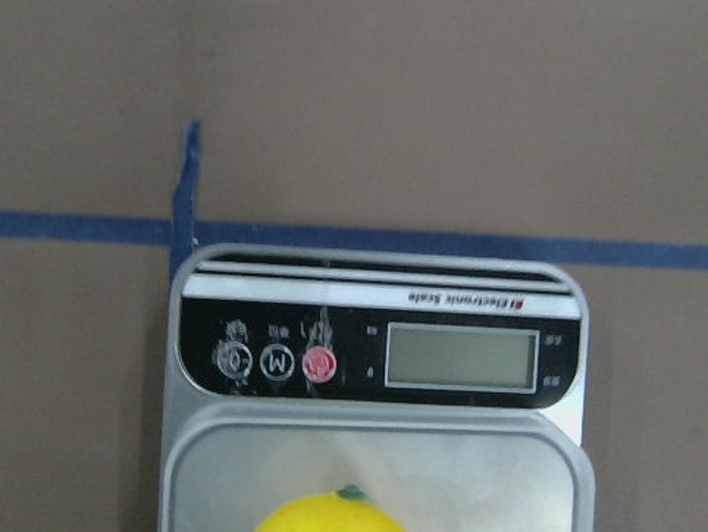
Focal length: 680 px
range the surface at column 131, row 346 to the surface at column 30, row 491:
62 millimeters
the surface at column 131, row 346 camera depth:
243 millimeters
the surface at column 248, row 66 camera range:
245 millimeters
